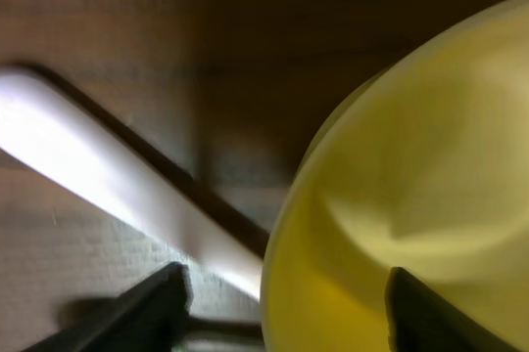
Prompt: how far in front of the tool tip is the white utensil handle, along the approach
Response: 0.6 inches.

Prompt: Which side would I find the white utensil handle on relative to my fingers, left or right?
Response: Left.

Prompt: Looking at the wrist camera feed, what's the up/down separation between the white utensil handle and the gripper's pointing line?
Response: Up 1.9 inches.

